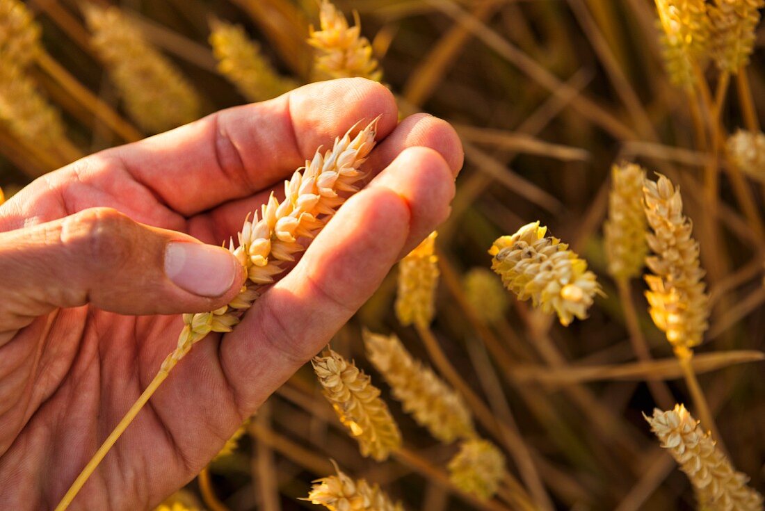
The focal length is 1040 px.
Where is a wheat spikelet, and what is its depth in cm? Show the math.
Location: (284, 229)
Opposite edges: (167, 369), (374, 122)
Size in pixels = √((374 − 167)² + (369 − 122)²) = 322 px
True size ≈ 8.6 cm
Distance from the camera = focal length × true size / size in pixels = 1040 × 8.6 / 322 = 27.8 cm
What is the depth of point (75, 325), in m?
0.32
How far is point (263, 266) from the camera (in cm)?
28.1
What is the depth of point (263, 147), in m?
0.33
